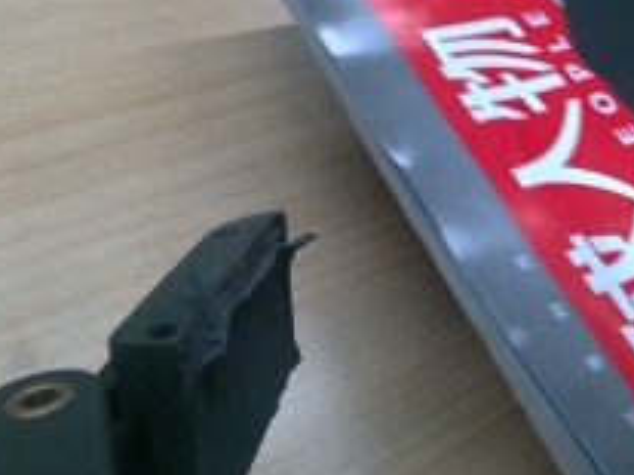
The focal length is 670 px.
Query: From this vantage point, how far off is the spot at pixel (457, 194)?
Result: 12.7cm
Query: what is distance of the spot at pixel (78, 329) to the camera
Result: 16.3cm
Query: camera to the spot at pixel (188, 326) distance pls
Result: 7.0cm
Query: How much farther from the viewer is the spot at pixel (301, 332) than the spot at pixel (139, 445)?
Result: 9.8cm
